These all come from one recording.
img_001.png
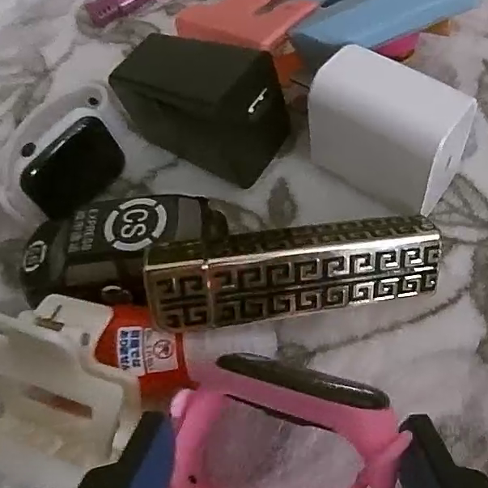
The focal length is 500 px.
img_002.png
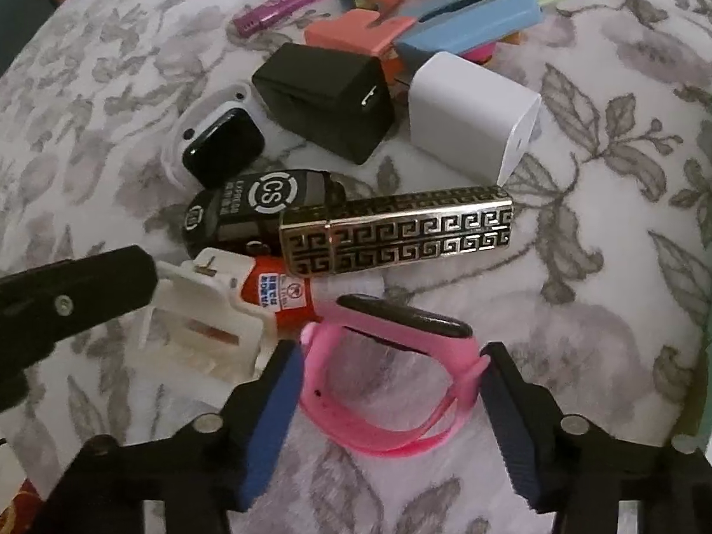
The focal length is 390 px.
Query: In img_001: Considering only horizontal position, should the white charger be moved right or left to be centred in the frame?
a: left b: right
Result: a
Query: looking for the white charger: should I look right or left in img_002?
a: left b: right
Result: b
